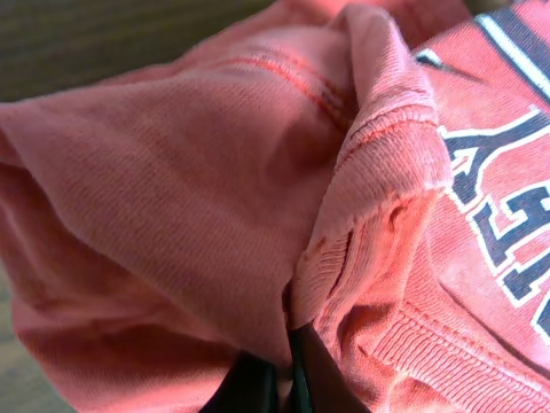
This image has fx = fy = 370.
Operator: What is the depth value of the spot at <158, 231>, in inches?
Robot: 3.4 inches
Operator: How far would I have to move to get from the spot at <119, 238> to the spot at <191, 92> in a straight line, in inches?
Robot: 1.7 inches
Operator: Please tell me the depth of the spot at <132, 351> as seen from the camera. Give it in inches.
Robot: 4.0 inches
